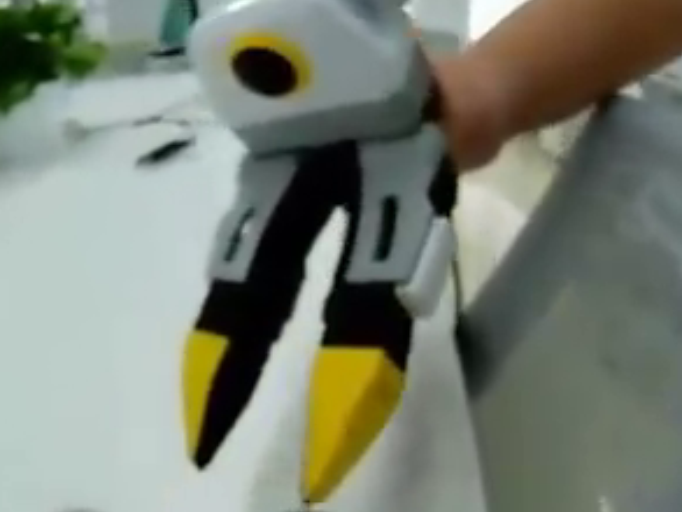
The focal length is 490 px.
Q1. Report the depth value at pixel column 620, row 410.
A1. About 20.1 centimetres

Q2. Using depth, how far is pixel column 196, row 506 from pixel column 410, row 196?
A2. About 15.4 centimetres

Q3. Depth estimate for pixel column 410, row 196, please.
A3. About 16.4 centimetres

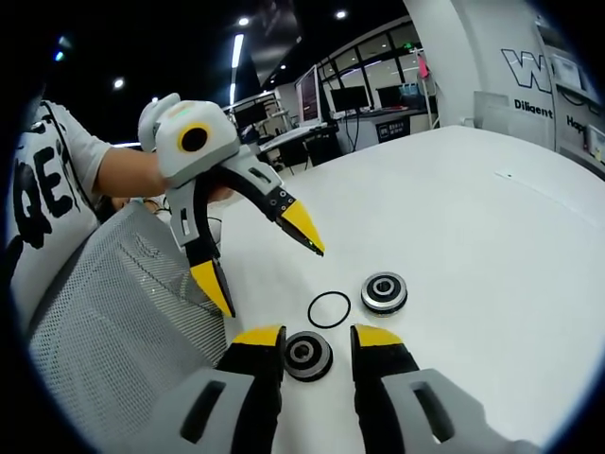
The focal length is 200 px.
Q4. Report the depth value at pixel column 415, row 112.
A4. About 171.7 centimetres

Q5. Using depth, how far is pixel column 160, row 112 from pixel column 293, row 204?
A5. About 15.5 centimetres

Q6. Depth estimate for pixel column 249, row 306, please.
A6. About 21.8 centimetres

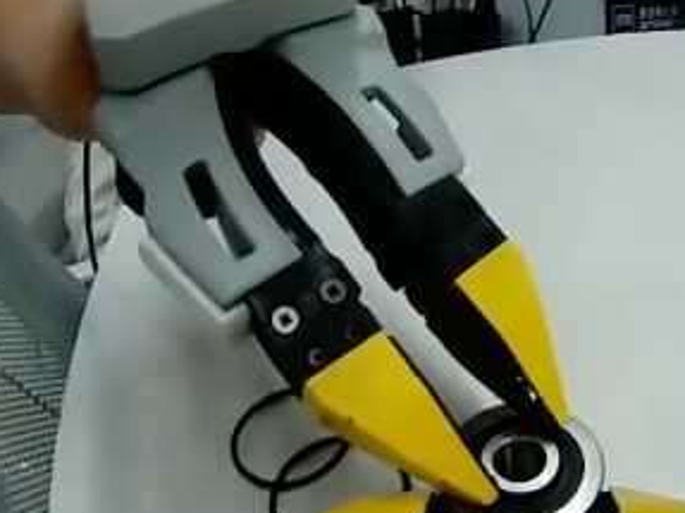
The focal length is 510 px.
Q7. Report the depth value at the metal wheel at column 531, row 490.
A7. About 10.2 centimetres

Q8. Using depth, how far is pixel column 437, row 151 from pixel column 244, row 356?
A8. About 11.9 centimetres

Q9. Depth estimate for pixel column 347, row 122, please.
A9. About 12.1 centimetres

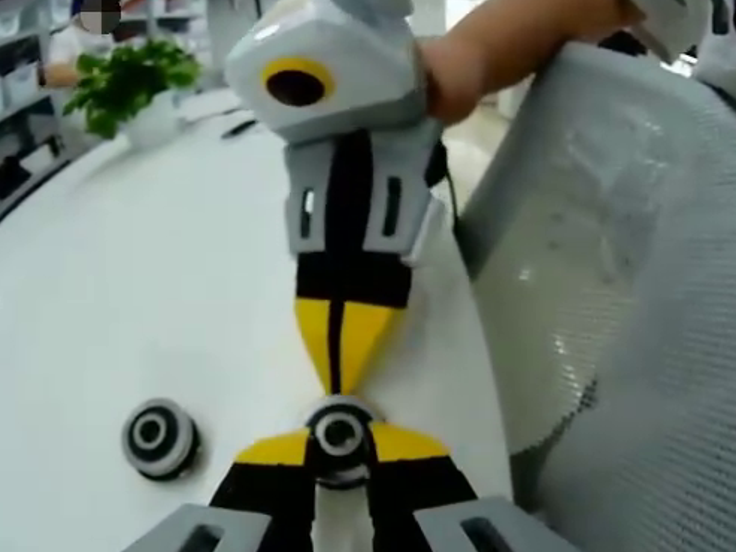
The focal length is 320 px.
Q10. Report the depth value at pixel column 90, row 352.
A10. About 16.3 centimetres

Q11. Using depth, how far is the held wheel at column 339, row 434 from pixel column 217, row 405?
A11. About 7.4 centimetres

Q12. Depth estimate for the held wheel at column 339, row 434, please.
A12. About 12.1 centimetres

